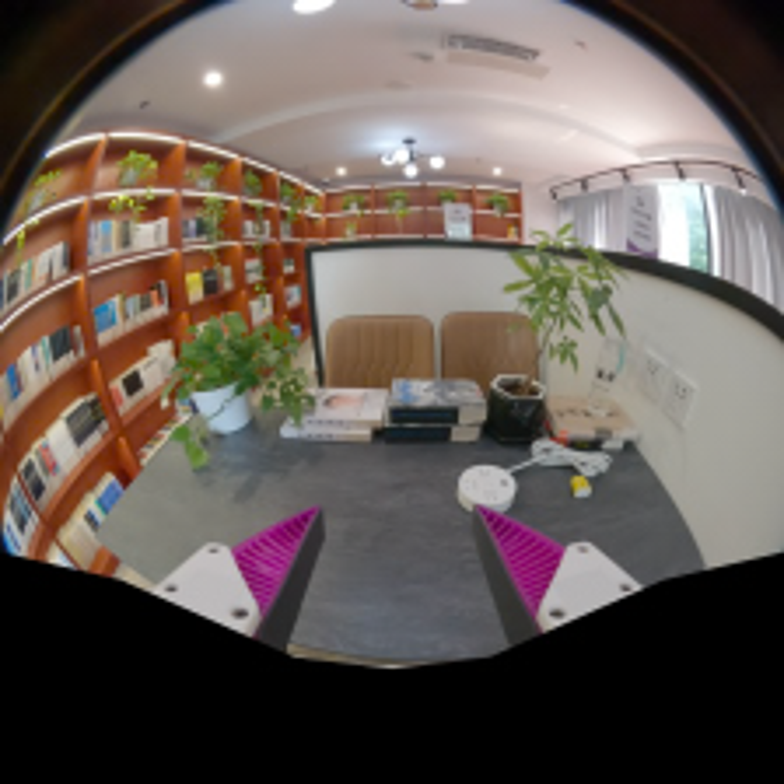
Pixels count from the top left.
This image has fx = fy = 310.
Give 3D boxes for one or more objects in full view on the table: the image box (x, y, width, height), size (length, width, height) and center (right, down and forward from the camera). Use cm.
- white round power strip: [458, 466, 60, 45]; [9.8, 8.8, 3.1]; [16.1, 17.0, 48.4] cm

